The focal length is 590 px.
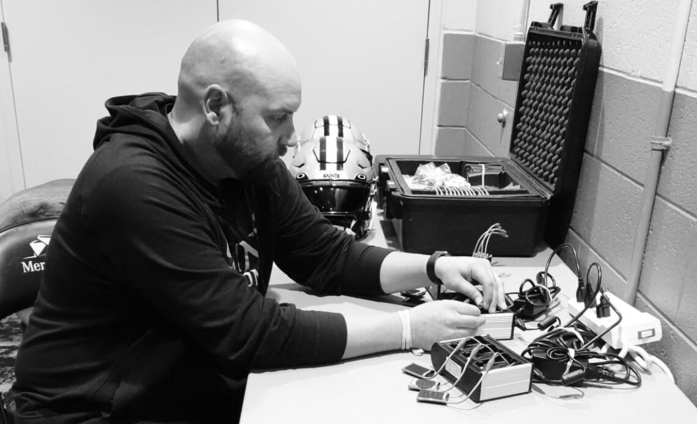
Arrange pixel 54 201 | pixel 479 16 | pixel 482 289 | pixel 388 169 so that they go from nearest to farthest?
pixel 482 289 → pixel 54 201 → pixel 388 169 → pixel 479 16

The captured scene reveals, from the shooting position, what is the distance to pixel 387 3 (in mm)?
2484

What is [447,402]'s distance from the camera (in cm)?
91

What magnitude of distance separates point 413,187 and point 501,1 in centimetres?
93

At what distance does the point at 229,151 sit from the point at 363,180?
56 cm

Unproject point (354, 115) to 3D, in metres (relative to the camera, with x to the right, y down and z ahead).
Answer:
(0.03, -0.43, 2.61)

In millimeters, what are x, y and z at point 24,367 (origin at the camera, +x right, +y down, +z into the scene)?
(-614, 295, 1118)

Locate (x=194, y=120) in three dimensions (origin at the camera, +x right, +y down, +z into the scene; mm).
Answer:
(-288, -172, 1106)

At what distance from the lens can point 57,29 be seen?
2377 mm

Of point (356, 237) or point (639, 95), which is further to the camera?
point (356, 237)

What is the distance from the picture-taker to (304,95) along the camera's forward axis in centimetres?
257

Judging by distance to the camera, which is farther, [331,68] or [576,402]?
[331,68]

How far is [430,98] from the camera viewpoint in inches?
102

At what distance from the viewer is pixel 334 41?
8.25 feet

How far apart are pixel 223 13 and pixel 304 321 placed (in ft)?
5.88

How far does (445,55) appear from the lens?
2502 millimetres

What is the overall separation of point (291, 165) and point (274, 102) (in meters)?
0.68

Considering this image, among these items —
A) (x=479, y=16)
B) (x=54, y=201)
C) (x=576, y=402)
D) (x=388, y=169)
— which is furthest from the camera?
(x=479, y=16)

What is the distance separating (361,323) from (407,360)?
0.34ft

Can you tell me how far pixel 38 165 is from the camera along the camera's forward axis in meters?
2.52

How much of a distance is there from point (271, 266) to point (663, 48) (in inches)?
35.5

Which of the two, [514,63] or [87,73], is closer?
[514,63]

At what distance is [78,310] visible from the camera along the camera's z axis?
1.09 m
